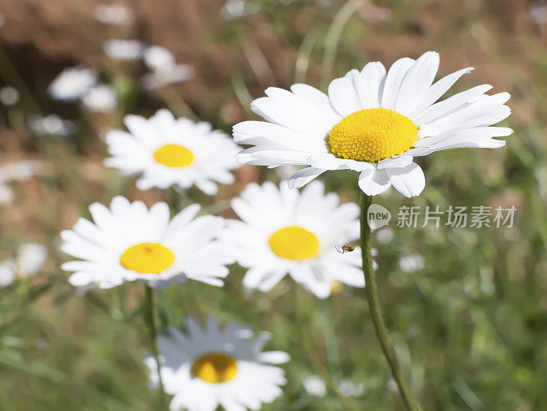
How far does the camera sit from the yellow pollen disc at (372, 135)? about 191 mm
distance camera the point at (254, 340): about 262 mm
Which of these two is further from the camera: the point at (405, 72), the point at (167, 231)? the point at (167, 231)
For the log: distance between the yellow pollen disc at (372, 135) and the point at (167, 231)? about 69 mm
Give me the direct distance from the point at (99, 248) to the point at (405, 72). about 75 mm
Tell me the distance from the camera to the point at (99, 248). about 232 mm
